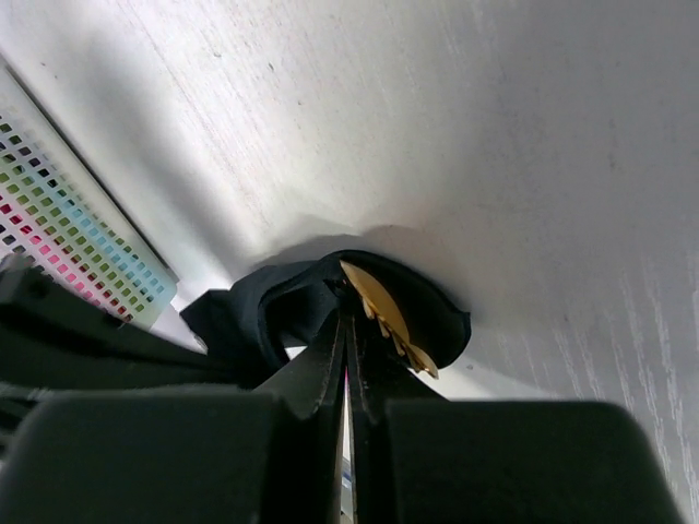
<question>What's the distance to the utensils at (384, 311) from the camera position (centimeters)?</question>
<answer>Around 11.8 centimeters.</answer>
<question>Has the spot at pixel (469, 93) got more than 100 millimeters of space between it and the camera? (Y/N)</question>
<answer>N.</answer>
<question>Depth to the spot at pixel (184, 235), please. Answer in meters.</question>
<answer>Around 0.299 meters.</answer>
